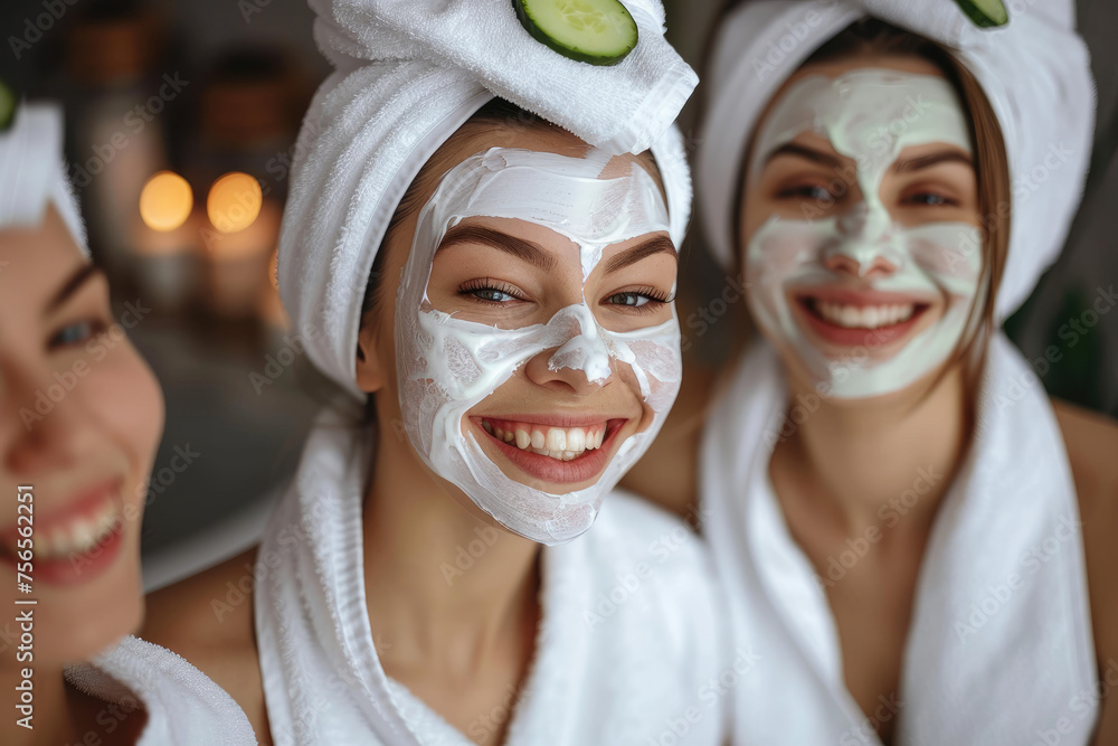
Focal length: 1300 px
Tell me how wide the white facial mask seen at (496, 356) is. Use inches.
Answer:
Approx. 5.3 inches
How much distance separates the camera from the white facial mask seen at (496, 356) in inches?
Answer:
Approx. 24.0 inches
